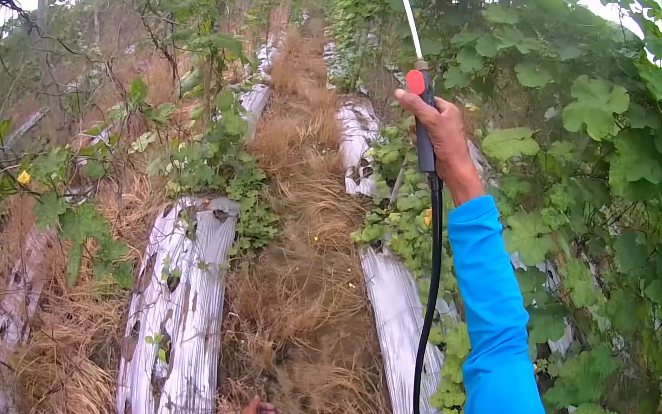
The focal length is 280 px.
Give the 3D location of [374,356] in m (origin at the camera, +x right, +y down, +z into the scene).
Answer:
(0.251, 0.848, 1.433)

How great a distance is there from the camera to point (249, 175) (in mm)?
2177

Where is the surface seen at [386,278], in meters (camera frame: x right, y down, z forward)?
(0.353, 0.449, 1.727)

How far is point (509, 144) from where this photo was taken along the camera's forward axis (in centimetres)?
87.8

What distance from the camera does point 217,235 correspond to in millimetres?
1701

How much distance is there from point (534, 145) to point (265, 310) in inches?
55.36

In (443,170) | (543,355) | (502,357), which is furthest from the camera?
(543,355)

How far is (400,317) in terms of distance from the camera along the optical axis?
149.8cm

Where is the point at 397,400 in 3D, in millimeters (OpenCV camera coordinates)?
(357, 1018, 1208)

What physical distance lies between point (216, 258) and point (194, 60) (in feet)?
3.98

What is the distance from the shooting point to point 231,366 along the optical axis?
121.2 cm

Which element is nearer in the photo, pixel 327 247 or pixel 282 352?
pixel 282 352

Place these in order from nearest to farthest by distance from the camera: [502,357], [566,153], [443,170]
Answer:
[502,357] < [443,170] < [566,153]

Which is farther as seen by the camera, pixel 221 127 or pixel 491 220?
pixel 221 127

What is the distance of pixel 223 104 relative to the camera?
157.8 cm

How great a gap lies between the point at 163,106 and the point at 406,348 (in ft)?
5.37

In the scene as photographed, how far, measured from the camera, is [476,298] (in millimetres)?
315

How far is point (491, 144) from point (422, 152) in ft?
2.65

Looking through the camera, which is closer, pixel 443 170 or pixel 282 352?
pixel 443 170

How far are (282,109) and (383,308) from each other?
2.60m

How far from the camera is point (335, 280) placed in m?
1.71

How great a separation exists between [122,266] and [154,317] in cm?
86.7

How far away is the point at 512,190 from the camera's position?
2.916 ft
